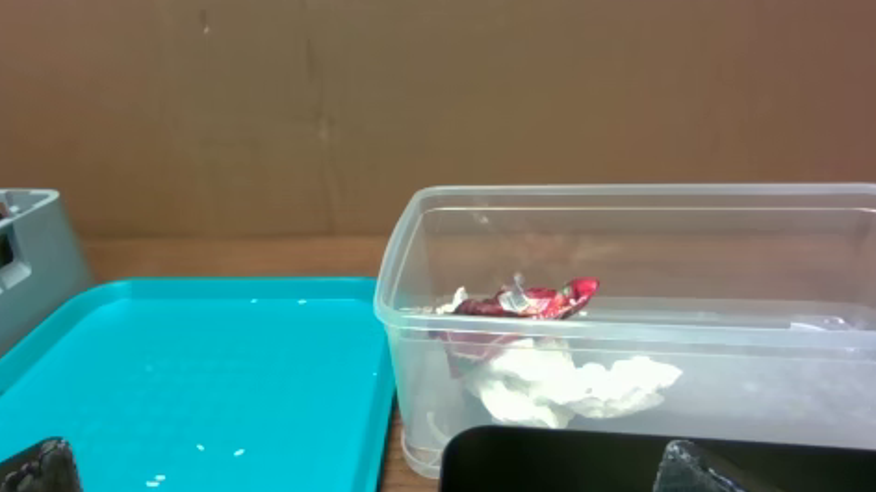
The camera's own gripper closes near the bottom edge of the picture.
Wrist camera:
Q1. What lateral correction lines the TCP up with the black tray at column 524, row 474 (cm)?
A1. right: 8.2

Q2. what is distance of the black tray to the camera
Report lengths in cm. Number only.
A2. 31.1

Q3. how about the black tray, up or down from the gripper's centerline in the gripper cam?
A3. down

